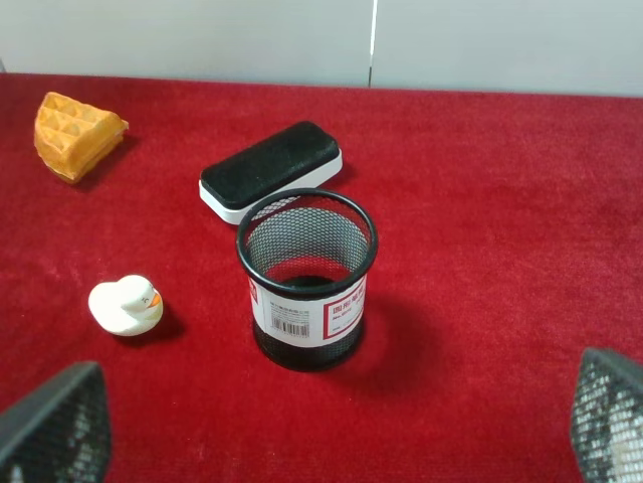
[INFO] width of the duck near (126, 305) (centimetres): 4.9
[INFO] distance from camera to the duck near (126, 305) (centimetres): 42.3
